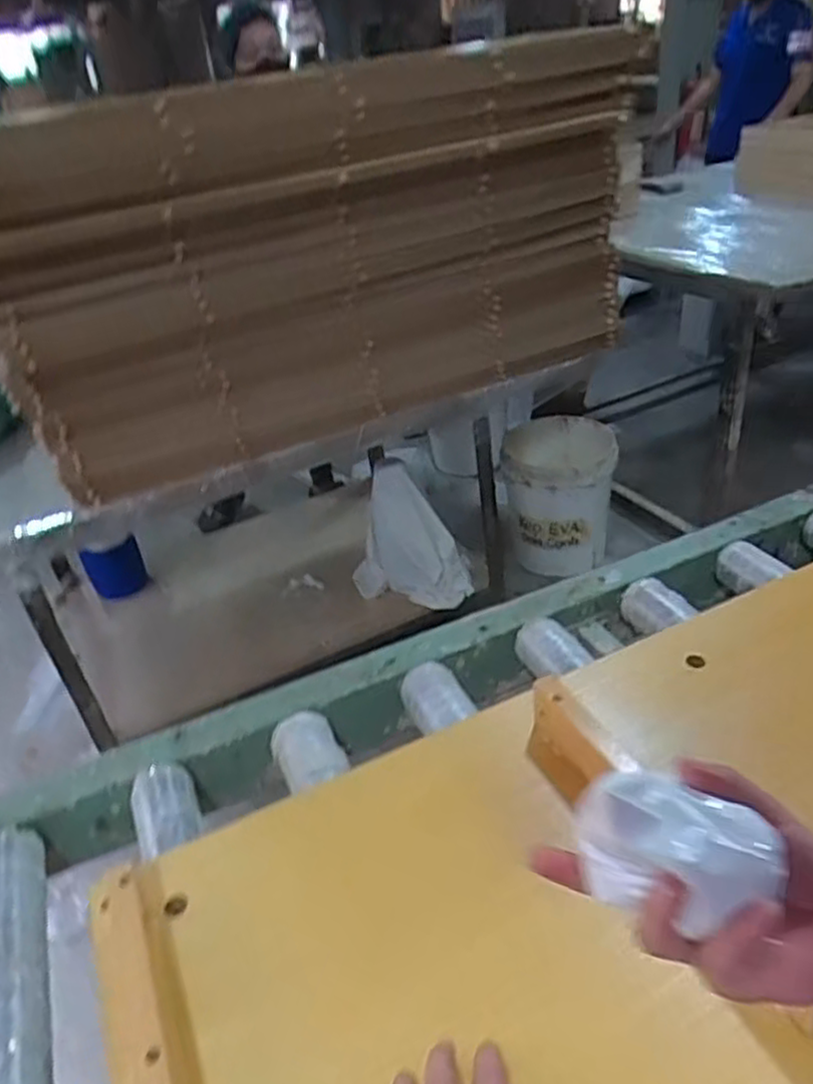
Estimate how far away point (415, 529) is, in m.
1.823
